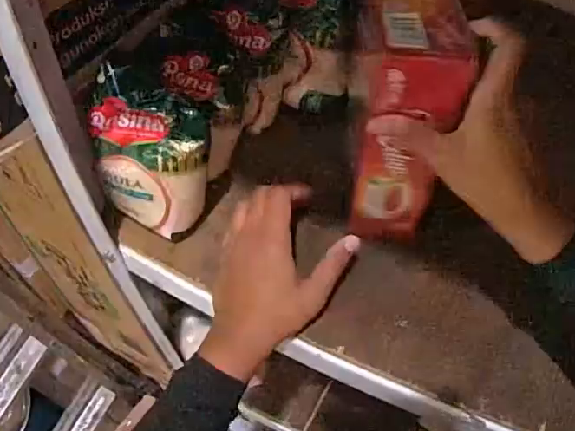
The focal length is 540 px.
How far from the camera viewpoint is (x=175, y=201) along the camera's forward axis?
1.358 feet

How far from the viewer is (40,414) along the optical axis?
1343 mm

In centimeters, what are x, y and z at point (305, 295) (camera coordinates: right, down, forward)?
(1.3, 5.9, 39.0)

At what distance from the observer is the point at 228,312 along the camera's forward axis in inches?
15.62

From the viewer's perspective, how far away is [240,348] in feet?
1.247

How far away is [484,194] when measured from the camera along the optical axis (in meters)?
0.316

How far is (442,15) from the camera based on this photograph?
31.6cm

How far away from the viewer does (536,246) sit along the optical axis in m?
0.312

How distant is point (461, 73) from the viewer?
0.307m

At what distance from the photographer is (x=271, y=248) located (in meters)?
0.397
